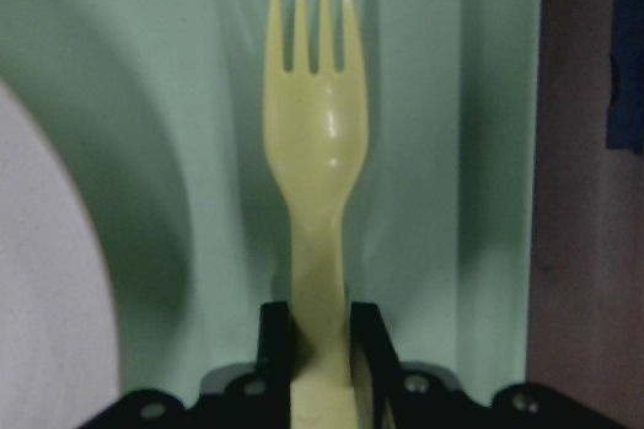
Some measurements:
<question>Give the horizontal offset in the image from the fingertips to the plate at <0, 337>. A rough figure will do.</question>
<answer>Left 9cm</answer>
<question>sideways and vertical correction to aim the gripper at the fork? A rough figure will do.</question>
<answer>Left 0cm and up 7cm</answer>
<question>Quick one: depth of the fork? A rough figure will do.</question>
<answer>14cm</answer>
